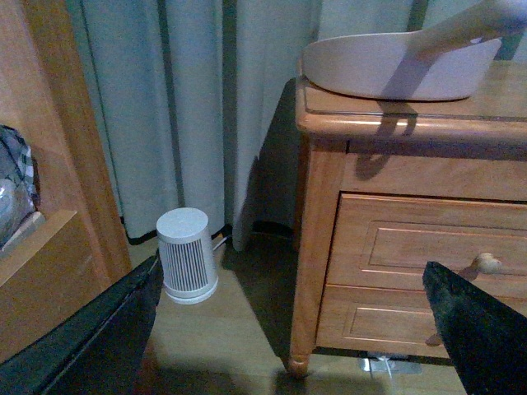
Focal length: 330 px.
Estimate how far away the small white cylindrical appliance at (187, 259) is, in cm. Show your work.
Actual size ≈ 22.9 cm
Edge pixels: (180, 208), (194, 304)
Size in pixels = √((194 − 180)² + (304 − 208)²) = 97 px
Depth = focal length × actual size ÷ size in pixels = 330 × 22.9 ÷ 97 = 77.9 cm
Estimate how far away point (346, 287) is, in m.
0.458
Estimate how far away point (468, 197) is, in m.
0.372
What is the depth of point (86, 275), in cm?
35.8
